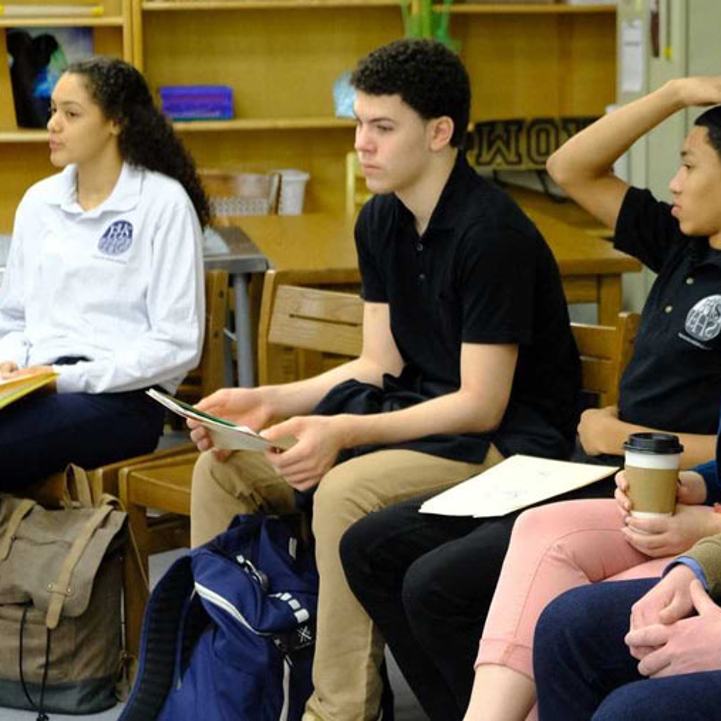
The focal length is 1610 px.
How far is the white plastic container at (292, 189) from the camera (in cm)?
617.2
